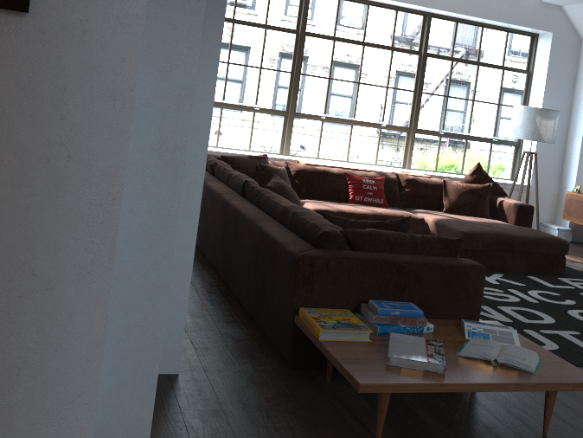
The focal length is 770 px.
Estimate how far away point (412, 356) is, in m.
3.188
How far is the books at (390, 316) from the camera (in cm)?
360.4
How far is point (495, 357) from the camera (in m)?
3.326
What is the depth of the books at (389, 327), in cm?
360.4
